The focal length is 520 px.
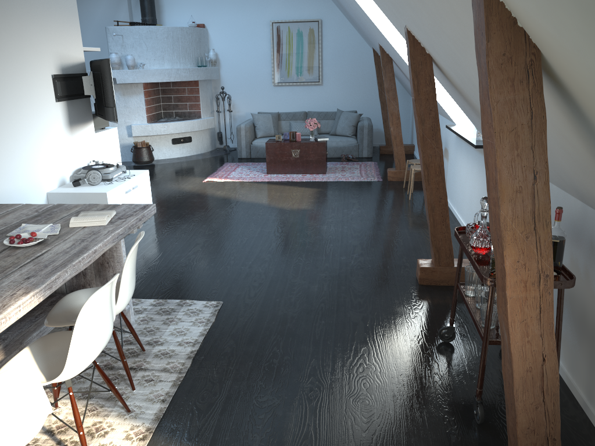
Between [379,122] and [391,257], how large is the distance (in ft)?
20.2

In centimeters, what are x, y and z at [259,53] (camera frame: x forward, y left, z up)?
(1000, 74, 329)

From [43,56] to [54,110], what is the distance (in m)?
0.50

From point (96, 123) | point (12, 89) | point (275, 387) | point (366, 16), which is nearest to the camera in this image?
point (275, 387)

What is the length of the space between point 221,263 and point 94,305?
2.36 meters

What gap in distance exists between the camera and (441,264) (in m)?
3.87

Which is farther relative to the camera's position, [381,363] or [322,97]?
[322,97]

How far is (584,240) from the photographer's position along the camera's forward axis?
99.6 inches

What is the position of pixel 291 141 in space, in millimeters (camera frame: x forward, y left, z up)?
(7852, 93, 1235)

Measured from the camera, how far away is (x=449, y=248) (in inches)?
151

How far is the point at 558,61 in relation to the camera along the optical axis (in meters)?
1.39

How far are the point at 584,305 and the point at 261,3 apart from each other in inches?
345

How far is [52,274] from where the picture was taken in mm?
2260

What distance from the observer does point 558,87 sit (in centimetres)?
155

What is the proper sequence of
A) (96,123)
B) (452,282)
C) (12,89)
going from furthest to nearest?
1. (96,123)
2. (12,89)
3. (452,282)

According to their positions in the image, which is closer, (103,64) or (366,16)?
(103,64)

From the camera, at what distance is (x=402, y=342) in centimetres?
314

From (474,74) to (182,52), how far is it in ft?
25.4

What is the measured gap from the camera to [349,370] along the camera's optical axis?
287 cm

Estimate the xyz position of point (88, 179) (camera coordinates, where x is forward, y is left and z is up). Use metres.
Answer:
(5.13, 2.08, 0.44)

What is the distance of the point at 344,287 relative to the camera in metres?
3.92

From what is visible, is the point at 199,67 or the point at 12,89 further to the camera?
the point at 199,67

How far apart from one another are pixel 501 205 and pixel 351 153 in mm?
7615
